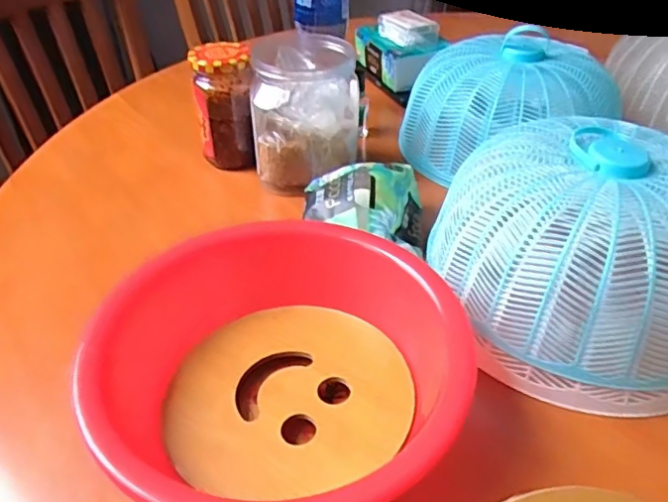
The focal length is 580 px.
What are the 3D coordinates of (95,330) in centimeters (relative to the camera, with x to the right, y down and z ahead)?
(-14.7, 4.9, 35.7)

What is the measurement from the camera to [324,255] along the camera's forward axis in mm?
456

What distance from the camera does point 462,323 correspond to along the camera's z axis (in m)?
0.36

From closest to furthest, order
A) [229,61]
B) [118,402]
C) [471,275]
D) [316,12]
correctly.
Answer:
[118,402] < [471,275] < [229,61] < [316,12]

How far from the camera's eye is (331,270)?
0.46 m

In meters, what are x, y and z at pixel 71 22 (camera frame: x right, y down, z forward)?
(-0.454, -0.396, 1.004)

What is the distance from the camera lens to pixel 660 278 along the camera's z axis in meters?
0.36

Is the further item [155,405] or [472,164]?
[472,164]

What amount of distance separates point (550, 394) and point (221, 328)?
23.9 centimetres

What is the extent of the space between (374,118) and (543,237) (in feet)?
1.60

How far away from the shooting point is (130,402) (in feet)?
1.18

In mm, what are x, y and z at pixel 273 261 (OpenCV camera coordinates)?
(-47, 8, 447)

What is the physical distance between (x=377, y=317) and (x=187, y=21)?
94.0 cm

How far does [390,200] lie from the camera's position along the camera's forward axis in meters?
0.49

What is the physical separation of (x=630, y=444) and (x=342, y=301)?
22.5 centimetres

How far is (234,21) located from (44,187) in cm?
82.9

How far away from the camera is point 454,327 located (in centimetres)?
35.4

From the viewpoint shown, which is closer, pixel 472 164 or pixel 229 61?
pixel 472 164

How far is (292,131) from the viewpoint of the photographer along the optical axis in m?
0.57

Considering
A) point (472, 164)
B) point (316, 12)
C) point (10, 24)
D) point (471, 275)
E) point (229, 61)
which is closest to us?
point (471, 275)

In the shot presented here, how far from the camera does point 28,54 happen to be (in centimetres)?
96.8

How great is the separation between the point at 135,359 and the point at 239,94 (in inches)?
12.71

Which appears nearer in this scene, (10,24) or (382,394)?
(382,394)
